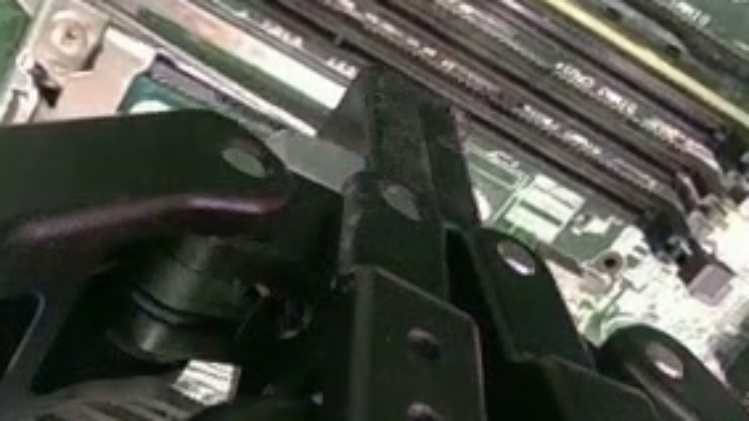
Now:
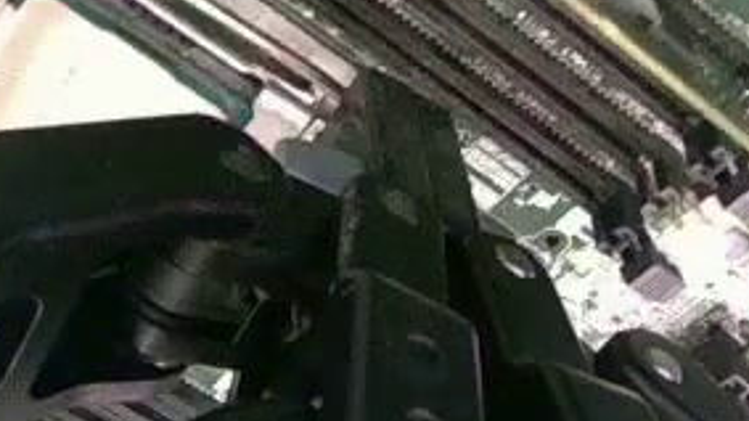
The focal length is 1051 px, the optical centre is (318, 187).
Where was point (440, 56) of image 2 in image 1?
[495, 109]
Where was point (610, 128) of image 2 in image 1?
[648, 152]
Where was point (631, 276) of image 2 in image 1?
[688, 279]
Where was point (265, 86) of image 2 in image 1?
hidden
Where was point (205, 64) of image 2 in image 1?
hidden
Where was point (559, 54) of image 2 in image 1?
[596, 94]
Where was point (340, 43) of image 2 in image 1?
hidden
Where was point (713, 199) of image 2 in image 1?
out of view
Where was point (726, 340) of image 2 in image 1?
out of view
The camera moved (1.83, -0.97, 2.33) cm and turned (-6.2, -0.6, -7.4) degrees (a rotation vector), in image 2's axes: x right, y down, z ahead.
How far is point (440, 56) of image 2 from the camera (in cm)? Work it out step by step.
In image 1: (495, 109)
Lens distortion: small
Corrected for the turn = (495, 109) rotated by (6.2, 0.6, 7.4) degrees = (525, 18)
Shift in x = 525 − 440 = 85 px
Pixels from centre = 525 − 318 = 207 px
Depth = (focal length × move right − pixels from centre × move ahead) / shift = (1051 × 1.83 − 207 × 2.33) / 85 = (1923.33 − 482.31) / 85 = 1441.02 / 85 = 17.0 cm
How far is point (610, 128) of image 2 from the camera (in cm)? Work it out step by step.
In image 1: (648, 152)
Lens distortion: small
Corrected for the turn = (648, 152) rotated by (6.2, 0.6, 7.4) degrees = (672, 82)
Shift in x = 672 − 610 = 62 px
Pixels from centre = 672 − 318 = 354 px
Depth = (focal length × move right − pixels from centre × move ahead) / shift = (1051 × 1.83 − 354 × 2.33) / 62 = (1923.33 − 824.82) / 62 = 1098.51 / 62 = 17.7 cm
